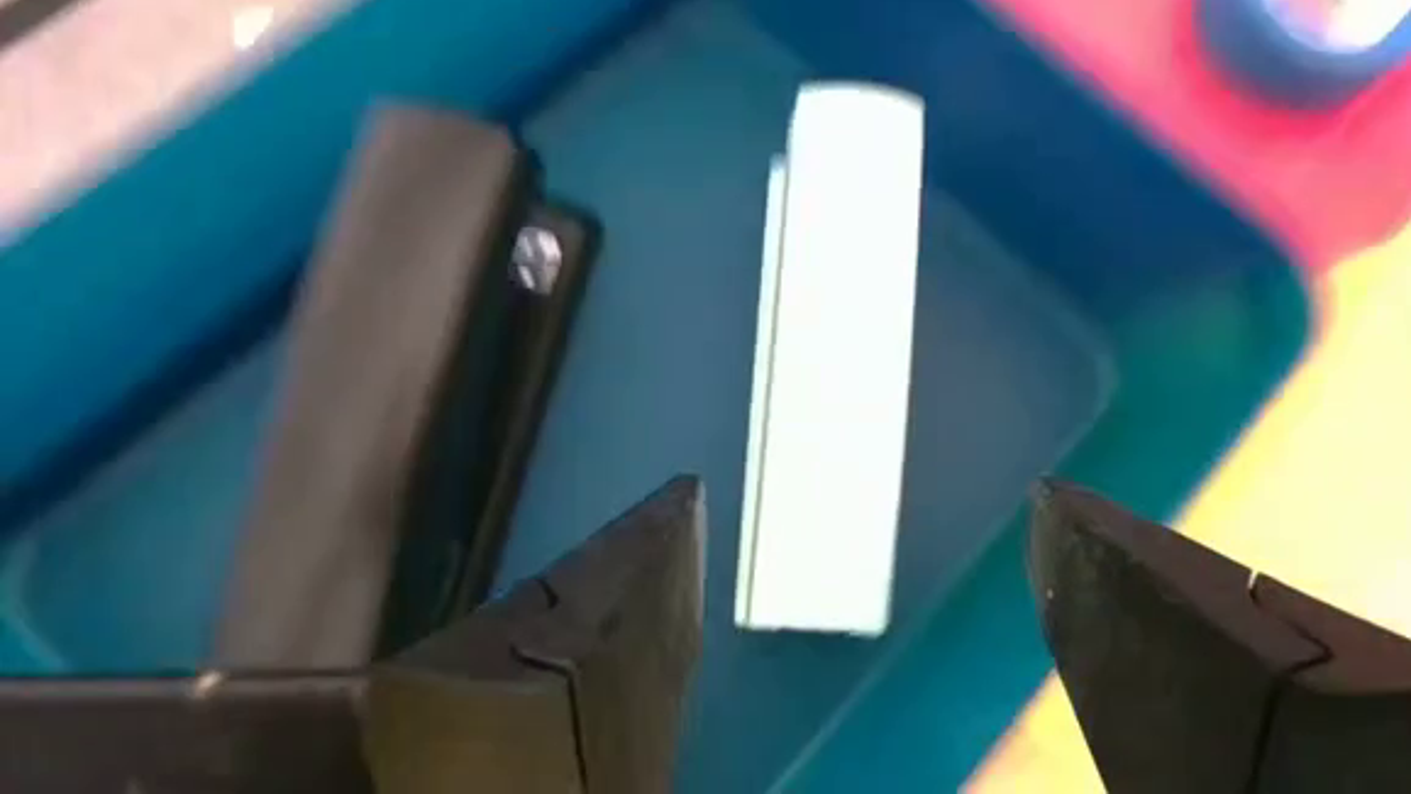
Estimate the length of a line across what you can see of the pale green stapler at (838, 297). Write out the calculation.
Real size ≈ 11.4 cm
Opposite edges: (811, 631), (856, 80)
Size in pixels = √((856 − 811)² + (631 − 80)²) = 553 px
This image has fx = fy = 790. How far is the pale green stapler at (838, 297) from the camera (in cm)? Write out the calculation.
Depth = focal length × real size / size in pixels = 790 × 11.4 / 553 = 16.3 cm
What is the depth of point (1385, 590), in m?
0.20
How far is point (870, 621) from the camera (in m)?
0.16
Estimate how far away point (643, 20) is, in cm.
22.3
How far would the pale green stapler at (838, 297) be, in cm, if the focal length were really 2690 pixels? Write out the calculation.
Depth = focal length × real size / size in pixels = 2690 × 11.4 / 553 = 55.5 cm
